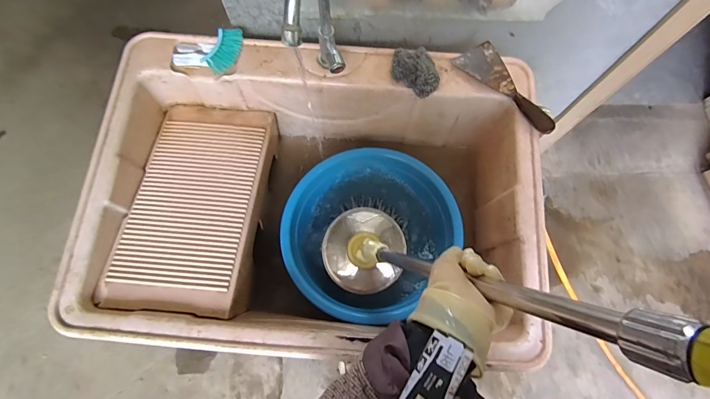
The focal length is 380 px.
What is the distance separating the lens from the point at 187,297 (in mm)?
625

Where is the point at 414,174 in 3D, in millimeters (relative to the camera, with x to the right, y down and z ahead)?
(126, -53, 808)

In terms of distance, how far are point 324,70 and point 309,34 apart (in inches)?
4.35

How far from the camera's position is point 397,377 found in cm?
31.0

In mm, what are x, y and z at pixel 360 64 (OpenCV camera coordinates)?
(11, -255, 720)

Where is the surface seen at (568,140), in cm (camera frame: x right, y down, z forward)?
(86.0, -23.6, 153.0)

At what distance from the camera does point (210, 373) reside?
1.312 m

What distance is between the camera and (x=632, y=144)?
1540mm

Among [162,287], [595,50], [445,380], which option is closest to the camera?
[445,380]

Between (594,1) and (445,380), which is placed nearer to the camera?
(445,380)

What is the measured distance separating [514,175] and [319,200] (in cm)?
39.7

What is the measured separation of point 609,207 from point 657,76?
586 millimetres

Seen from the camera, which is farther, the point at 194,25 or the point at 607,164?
the point at 194,25

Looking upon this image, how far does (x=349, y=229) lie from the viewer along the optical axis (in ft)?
2.470

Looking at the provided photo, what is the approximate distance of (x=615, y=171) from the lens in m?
1.526

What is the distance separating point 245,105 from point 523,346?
0.678m

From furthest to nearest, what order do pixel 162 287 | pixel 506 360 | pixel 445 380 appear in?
pixel 162 287, pixel 506 360, pixel 445 380

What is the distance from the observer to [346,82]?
71.0 centimetres

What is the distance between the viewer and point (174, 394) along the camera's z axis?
1.266 meters

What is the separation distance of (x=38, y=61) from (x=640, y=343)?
2.091m

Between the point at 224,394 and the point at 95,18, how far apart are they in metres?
1.613

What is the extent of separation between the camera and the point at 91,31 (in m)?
1.618

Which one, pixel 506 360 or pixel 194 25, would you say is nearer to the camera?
pixel 506 360
